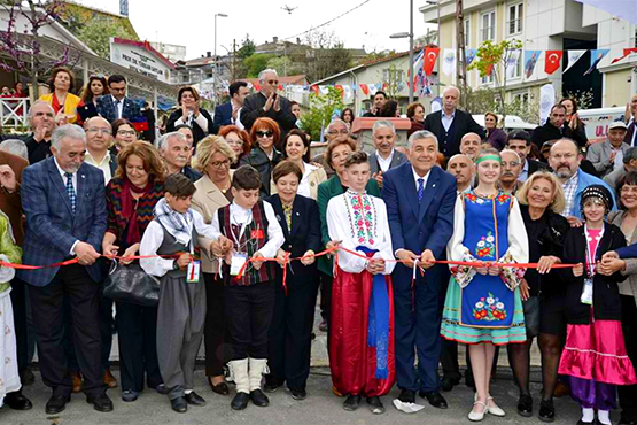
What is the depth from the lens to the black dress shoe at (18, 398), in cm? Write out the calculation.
Edges: (4, 402), (31, 402)
Physical span across the view ≈ 22.1 cm
Span in pixels = 31 - 4 = 27 px
Focal length ≈ 610 px
Distance = focal length * physical span / span in pixels = 610 * 22.1 / 27 = 499.3 cm
